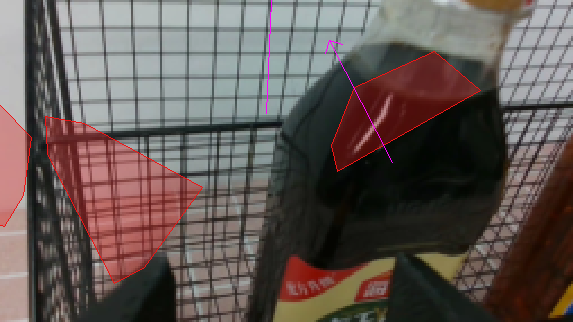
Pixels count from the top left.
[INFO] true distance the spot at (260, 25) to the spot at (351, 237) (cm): 27
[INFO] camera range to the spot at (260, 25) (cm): 38
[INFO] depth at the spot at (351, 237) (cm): 14
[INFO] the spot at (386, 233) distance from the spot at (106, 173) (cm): 36
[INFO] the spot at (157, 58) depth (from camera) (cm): 38
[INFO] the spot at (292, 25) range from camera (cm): 38
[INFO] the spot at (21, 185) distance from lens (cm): 43
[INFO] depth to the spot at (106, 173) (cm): 45
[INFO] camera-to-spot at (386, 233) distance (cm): 14
